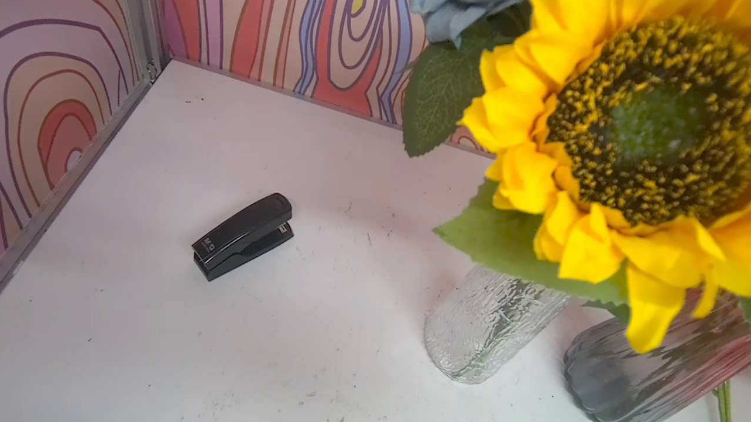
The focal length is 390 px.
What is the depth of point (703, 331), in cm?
30.9
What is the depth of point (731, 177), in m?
0.095
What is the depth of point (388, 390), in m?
0.373
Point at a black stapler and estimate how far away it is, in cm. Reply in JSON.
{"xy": [256, 230], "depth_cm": 38.3}
